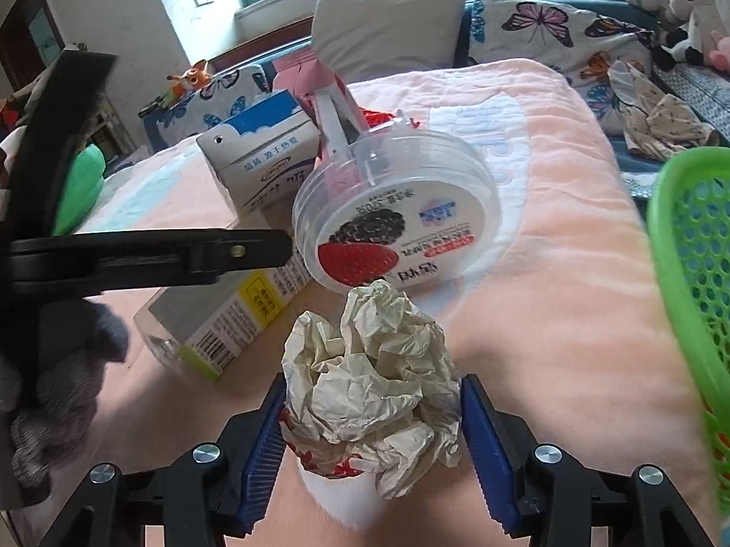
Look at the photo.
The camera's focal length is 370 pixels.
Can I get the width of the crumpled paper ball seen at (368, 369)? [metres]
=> 0.053 metres.
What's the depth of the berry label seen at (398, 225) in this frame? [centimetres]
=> 14.7 centimetres.
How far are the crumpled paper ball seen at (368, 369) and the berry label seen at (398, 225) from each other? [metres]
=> 0.068 metres.
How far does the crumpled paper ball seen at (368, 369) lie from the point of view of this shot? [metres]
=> 0.100 metres.
